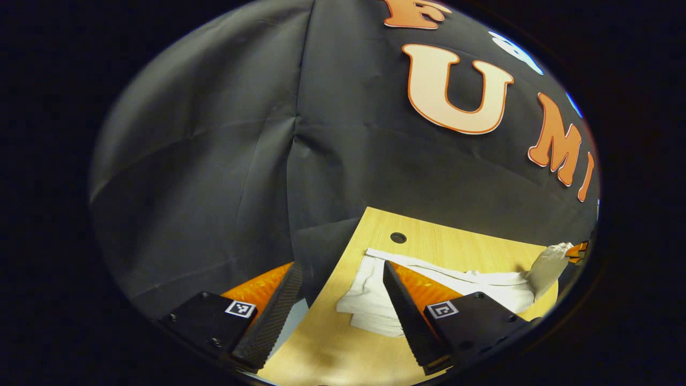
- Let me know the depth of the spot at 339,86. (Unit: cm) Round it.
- 30cm
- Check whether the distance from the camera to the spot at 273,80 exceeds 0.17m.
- yes
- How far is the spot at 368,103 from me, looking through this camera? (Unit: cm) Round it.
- 30cm
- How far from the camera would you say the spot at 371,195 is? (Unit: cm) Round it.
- 44cm
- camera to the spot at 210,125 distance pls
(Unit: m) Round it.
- 0.27m
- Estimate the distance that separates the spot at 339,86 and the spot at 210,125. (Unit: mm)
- 309mm
